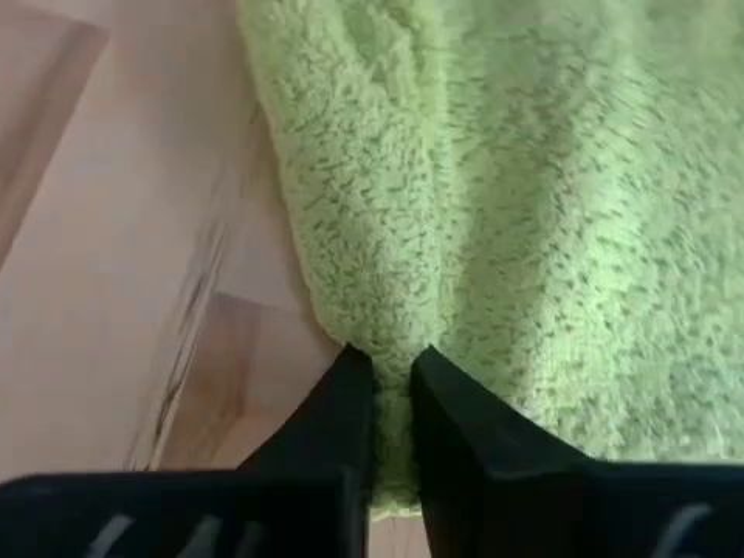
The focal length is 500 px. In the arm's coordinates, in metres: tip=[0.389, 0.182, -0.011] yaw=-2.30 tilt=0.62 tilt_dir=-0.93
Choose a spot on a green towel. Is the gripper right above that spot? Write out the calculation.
Green towel: at (554, 154)
Going straight down, the gripper lands at: (384, 366)
Gap right in the image ≈ 0.041 m
Gap up in the image ≈ 0.050 m
Image right, in the arm's axes = (cos(yaw), sin(yaw)) = (cos(-2.30), sin(-2.30)) = (-0.666, -0.746)
Image up, in the arm's axes = (-sin(yaw), cos(yaw)) = (0.746, -0.666)
Move = gap right × image right + gap up × image up = 0.041 × (-0.666, -0.746) + 0.050 × (0.746, -0.666) = (0.010, -0.064) m
Goal = tip + move = (0.389, 0.182) + (0.010, -0.064) = (0.399, 0.118) m
Distance to move = √(0.010² + (-0.064)²) = 0.065 m
Lined up (within 0.02 m)? 0.065 ≥ 0.02, so no
